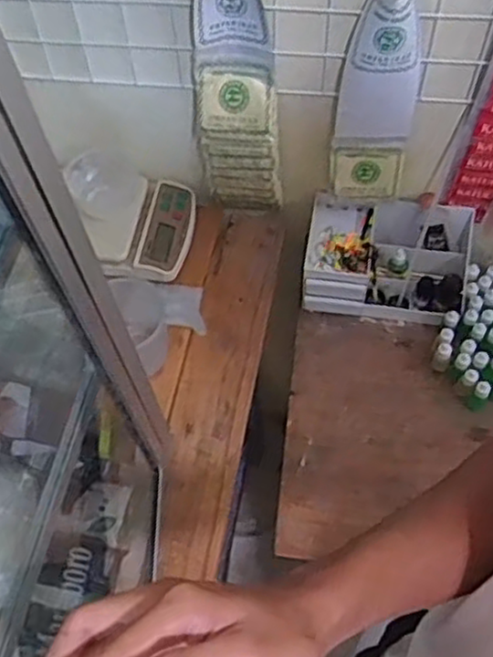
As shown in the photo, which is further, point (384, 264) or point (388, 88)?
point (384, 264)

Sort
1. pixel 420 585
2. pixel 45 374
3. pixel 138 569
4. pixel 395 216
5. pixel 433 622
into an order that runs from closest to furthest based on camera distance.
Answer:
pixel 420 585 < pixel 433 622 < pixel 138 569 < pixel 45 374 < pixel 395 216

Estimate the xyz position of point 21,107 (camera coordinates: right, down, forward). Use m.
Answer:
(-0.284, -0.280, 0.899)

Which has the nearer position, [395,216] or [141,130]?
[141,130]

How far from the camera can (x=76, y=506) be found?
765 mm

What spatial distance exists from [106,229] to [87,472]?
0.347 m

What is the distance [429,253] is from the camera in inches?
39.45

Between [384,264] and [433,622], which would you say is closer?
[433,622]

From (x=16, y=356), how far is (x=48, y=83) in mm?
341

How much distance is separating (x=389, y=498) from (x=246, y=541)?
72.9 centimetres

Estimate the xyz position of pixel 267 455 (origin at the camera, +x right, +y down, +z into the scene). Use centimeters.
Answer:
(4.3, 25.6, 143.7)

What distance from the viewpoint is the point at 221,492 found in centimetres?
83.4

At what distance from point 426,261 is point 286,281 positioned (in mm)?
247

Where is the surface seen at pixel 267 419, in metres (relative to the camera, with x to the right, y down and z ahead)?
(0.042, 0.184, 1.444)

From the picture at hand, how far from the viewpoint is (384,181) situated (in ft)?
3.082

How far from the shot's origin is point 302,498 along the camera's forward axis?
89.9 cm

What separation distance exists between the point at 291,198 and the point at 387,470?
408mm

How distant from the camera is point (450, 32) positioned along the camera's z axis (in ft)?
2.497

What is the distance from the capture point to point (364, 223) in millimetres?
1001

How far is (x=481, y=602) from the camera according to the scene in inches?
17.61

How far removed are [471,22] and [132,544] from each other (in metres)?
0.658

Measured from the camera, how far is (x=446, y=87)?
81.4cm

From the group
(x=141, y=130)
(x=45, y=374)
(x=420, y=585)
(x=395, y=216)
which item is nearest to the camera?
(x=420, y=585)
